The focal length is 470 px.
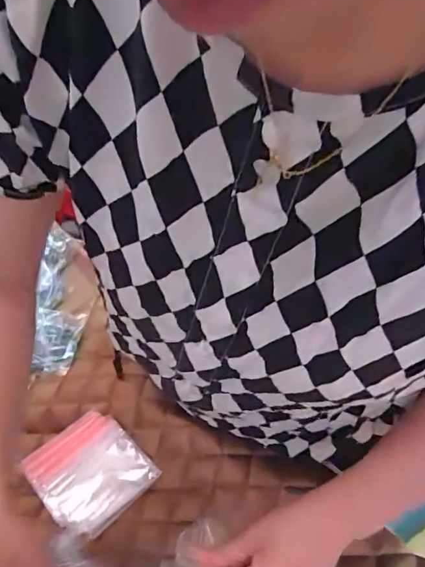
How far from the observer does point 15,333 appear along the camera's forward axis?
0.40 metres

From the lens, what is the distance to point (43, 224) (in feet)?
1.34

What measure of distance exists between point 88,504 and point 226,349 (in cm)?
34.8

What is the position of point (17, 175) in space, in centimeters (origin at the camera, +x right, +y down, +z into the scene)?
(-12.1, -6.2, 30.0)

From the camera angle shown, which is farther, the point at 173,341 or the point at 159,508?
the point at 159,508

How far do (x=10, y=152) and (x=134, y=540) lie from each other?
430mm

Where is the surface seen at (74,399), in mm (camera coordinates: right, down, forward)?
(-196, 164, 618)

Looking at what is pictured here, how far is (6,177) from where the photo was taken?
0.994 feet

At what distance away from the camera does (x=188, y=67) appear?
22.9cm

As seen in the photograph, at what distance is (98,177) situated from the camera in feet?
0.92

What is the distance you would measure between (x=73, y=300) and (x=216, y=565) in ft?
1.60

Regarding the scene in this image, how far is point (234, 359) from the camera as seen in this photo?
31.3 cm

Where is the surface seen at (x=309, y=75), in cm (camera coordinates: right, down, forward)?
(3.4, -7.4, 21.1)

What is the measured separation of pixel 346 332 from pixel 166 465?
0.37 metres

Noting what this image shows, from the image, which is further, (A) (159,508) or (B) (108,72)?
(A) (159,508)

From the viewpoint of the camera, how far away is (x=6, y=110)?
264mm

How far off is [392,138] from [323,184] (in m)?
0.03

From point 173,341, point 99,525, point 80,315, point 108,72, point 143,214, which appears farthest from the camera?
point 80,315

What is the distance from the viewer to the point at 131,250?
0.970 ft

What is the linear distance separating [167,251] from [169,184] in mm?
37

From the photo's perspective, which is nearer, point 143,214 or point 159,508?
point 143,214

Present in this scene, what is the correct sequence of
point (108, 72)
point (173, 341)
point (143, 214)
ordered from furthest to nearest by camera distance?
point (173, 341)
point (143, 214)
point (108, 72)

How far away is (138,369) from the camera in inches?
25.00
